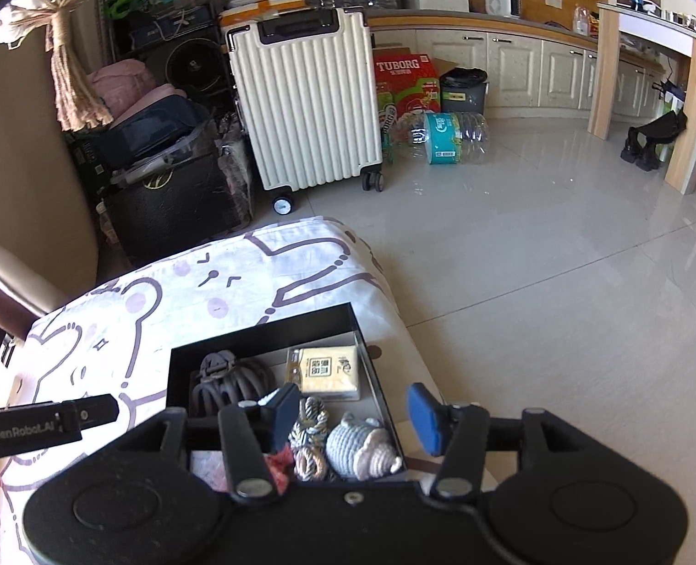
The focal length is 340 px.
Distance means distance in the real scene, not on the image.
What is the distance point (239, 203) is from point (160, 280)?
40.2cm

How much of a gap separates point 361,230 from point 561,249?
1.630ft

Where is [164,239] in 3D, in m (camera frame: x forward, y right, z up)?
(0.807, -0.485, 0.121)

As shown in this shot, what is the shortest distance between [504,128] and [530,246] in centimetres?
85.5

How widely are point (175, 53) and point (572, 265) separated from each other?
1.453m

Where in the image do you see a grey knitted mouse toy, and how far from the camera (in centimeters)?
[363, 445], 23.9 centimeters

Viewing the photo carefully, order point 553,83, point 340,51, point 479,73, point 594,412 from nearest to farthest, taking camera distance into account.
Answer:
point 594,412 < point 340,51 < point 479,73 < point 553,83

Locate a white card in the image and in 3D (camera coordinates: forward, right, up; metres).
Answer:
[324, 371], at (0.327, -0.024, -0.087)

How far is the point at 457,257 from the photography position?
723mm

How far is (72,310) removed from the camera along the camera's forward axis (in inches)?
19.81

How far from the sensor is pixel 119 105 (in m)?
0.672

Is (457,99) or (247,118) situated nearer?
(247,118)

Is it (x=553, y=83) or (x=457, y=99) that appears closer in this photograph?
(x=457, y=99)

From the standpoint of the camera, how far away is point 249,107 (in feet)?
2.410

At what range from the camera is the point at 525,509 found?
4.3cm

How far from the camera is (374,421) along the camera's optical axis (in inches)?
10.59

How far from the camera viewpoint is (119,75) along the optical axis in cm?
66.0

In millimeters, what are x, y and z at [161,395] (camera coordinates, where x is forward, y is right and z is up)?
(355, -229, -134)

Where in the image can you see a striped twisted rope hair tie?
(310, 423)

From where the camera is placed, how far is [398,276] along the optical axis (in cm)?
70.4
